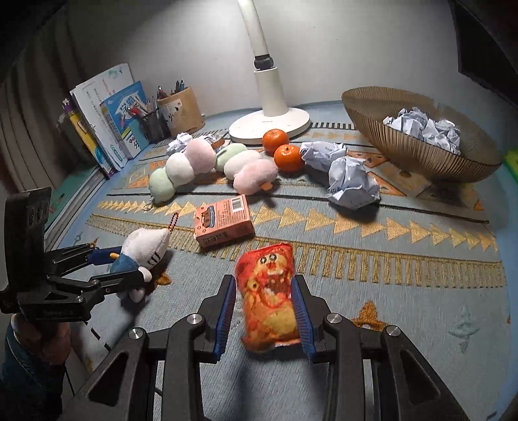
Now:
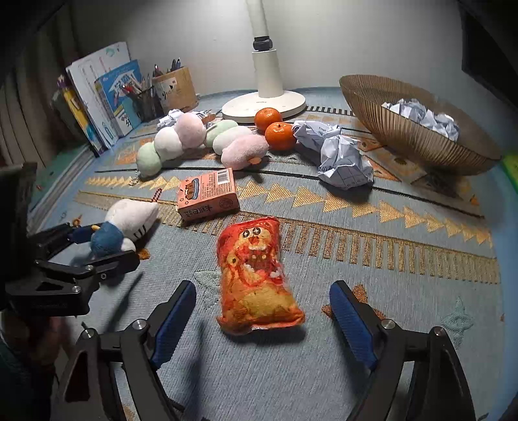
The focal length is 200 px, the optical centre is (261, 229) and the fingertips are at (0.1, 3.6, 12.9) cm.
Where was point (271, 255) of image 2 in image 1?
[288, 278]
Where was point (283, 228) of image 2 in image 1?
[297, 252]
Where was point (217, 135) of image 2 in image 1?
[227, 160]
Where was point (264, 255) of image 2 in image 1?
[281, 279]
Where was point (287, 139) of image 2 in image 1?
[296, 161]
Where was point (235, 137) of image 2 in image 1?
[245, 162]
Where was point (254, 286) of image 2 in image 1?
[275, 308]
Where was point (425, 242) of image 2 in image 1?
[431, 255]
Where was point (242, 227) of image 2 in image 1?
[258, 254]
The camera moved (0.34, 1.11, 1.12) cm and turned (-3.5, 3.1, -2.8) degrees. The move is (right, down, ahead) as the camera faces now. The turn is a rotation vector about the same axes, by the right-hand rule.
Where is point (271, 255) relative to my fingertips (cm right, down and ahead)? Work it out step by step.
In image 1: (288, 278)
Lens distortion: too large to triangulate
Depth by eye ≈ 12.6 cm
Right of the camera = (x - centre x) · depth / focal length = (271 - 261) · 12.6 / 200 = 0.6 cm
Down from the camera = (y - centre y) · depth / focal length = (255 - 229) · 12.6 / 200 = 1.6 cm
From the fingertips = (right, down, depth) - fingertips = (0.6, 1.6, 12.6) - (0.1, 3.6, 12.9) = (0.5, -2.0, -0.3) cm
Would the fingertips close on that exact spot? no
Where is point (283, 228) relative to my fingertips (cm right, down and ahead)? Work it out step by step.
In image 1: (297, 252)
Lens distortion: small
Without the rotation = (297, 252) rotated by (3.5, -3.1, 2.8) degrees = (285, 241)
Parallax in y = 241 - 228 = 13 px
Pixels from centre = 241 - 229 = 12 px
Depth = (focal length · move down - pixels from centre · move ahead) / parallax = (200 · 1.11 - 12 · 1.12) / 13 = (222 - 13.44) / 13 = 208.56 / 13 = 16.0 cm
Right of the camera = (x - centre x) · depth / focal length = (283 - 261) · 16.0 / 200 = 1.8 cm
Down from the camera = (y - centre y) · depth / focal length = (228 - 229) · 16.0 / 200 = -0.1 cm
From the fingertips = (right, down, depth) - fingertips = (1.8, -0.1, 16.0) - (0.1, 3.6, 12.9) = (1.7, -3.7, 3.1) cm
Would the fingertips close on that exact spot? no
